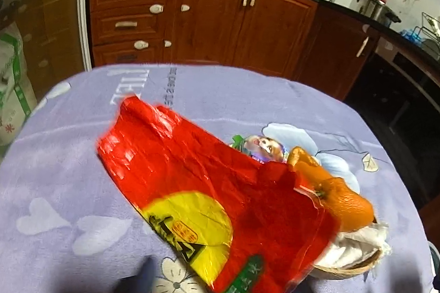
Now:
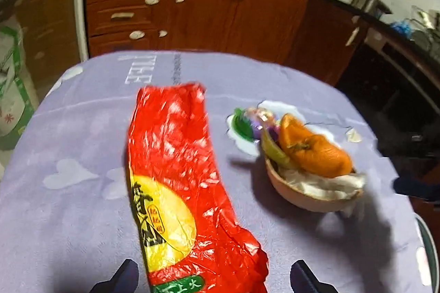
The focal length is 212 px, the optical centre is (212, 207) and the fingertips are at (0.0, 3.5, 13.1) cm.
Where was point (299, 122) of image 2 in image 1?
[310, 155]
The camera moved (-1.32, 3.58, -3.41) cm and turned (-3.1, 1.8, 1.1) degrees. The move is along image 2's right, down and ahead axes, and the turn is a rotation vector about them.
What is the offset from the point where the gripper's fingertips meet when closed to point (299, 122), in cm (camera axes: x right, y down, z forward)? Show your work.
Same point in image 1: (310, 155)
Lens distortion: too large to triangulate
Depth ~ 18.4 cm
Right of the camera ~ 8.5 cm
Down from the camera ~ -8.3 cm
From the fingertips = (right, down, depth) - fingertips = (8.5, -8.3, 18.4) - (0.0, 3.5, 13.1) = (8.5, -11.8, 5.3) cm
Between the fingers? no
